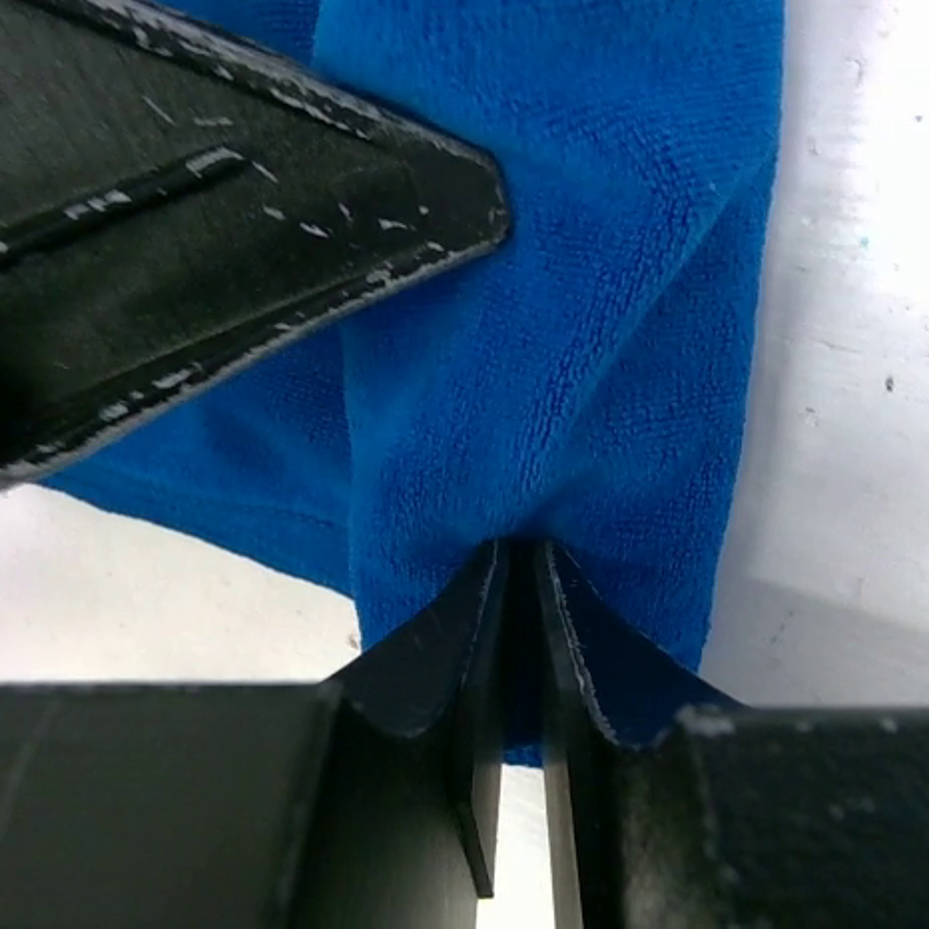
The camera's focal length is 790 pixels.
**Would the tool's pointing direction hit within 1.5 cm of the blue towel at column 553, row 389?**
No.

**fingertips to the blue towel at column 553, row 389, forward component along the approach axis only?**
0.008 m.

